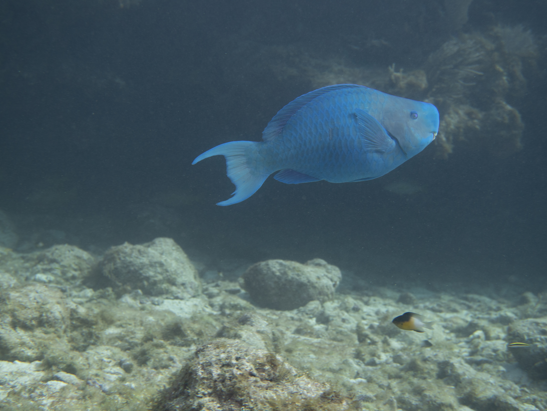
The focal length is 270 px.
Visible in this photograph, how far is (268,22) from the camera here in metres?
7.27

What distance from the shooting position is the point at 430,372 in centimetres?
304

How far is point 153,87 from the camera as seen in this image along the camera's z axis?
765 centimetres

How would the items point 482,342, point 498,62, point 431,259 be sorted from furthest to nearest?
1. point 431,259
2. point 498,62
3. point 482,342

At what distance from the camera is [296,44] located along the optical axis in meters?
7.16

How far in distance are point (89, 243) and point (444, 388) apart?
834cm

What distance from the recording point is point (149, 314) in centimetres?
344

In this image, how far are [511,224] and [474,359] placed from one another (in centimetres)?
828

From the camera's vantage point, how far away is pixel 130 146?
27.0ft

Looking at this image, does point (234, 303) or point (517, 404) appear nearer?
point (517, 404)

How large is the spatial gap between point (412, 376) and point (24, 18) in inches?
424

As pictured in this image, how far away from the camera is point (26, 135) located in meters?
8.16

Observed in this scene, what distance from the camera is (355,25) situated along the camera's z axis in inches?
282

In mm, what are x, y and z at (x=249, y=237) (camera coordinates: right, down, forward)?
(-694, 965, 8246)

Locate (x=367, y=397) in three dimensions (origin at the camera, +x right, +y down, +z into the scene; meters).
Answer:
(0.85, 1.73, 2.44)

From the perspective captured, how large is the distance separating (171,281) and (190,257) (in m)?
2.50

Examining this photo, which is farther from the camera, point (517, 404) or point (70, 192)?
point (70, 192)

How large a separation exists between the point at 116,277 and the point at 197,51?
5.95m

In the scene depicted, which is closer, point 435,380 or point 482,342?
point 435,380

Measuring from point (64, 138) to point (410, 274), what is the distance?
35.5 feet

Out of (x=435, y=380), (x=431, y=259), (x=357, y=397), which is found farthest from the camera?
(x=431, y=259)

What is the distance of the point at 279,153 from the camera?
213cm

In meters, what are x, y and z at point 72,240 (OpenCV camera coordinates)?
(-5.42, 0.94, 7.63)
